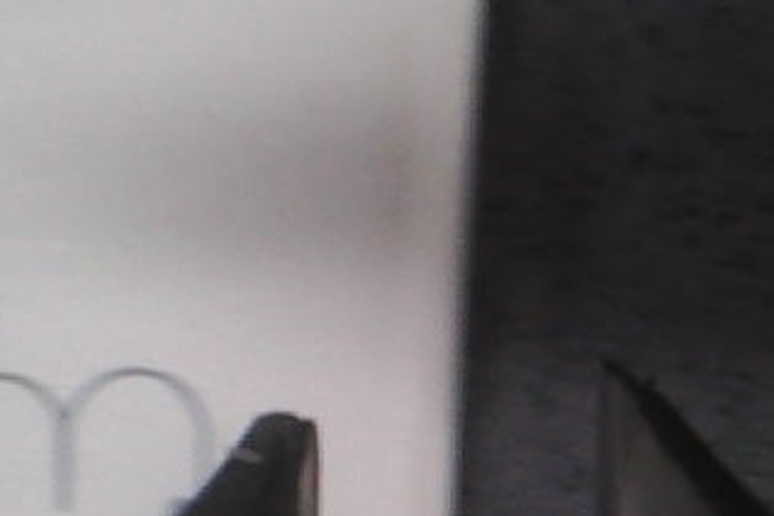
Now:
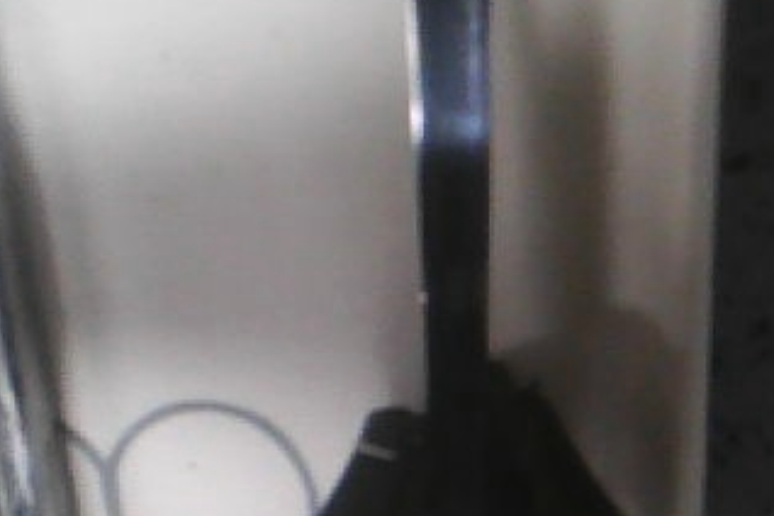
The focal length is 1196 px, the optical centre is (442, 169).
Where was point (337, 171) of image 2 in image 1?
[237, 208]
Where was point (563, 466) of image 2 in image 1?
on the gripper
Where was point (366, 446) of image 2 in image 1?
on the gripper
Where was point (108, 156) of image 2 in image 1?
[89, 195]
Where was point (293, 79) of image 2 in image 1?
[213, 147]
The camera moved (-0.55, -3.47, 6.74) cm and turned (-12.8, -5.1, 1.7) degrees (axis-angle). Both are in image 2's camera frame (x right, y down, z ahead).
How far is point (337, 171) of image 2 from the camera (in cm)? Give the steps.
In image 1: (237, 208)
Lens distortion: small
Without the rotation = (237, 208) rotated by (12.8, 5.1, -1.7) degrees = (340, -56)
Parallax in y = -56 - 171 = -227 px
Pixels from centre = -56 - 169 = -225 px
Depth = (focal length · move down - pixels from centre · move ahead) / parallax = (1196 · (-3.47) - (-225) · 6.74) / (-227) = (-4150.12 - (-1516.5)) / (-227) = -2633.62 / (-227) = 11.6 cm
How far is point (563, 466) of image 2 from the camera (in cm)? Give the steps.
In image 1: it moves with the camera, so can't triangulate
Depth by eye ≈ 9.9 cm
